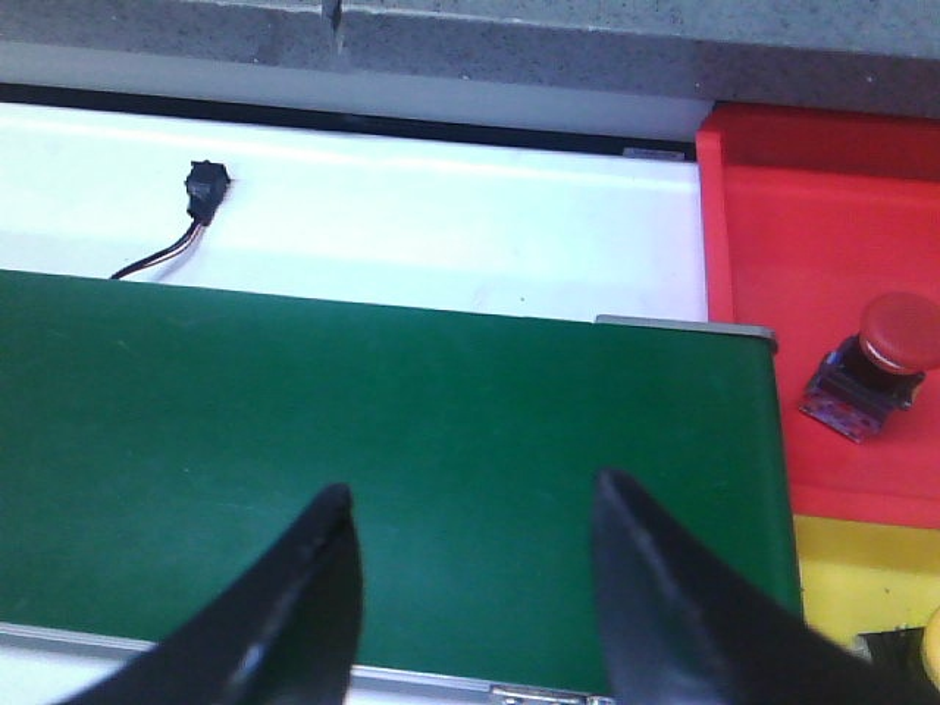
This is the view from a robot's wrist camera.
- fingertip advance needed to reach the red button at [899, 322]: 20 centimetres
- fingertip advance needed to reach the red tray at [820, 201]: 35 centimetres
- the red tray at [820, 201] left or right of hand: right
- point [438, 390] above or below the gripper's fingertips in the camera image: above
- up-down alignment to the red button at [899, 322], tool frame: down by 3 centimetres
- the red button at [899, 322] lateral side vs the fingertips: right
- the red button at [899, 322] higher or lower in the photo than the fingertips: higher
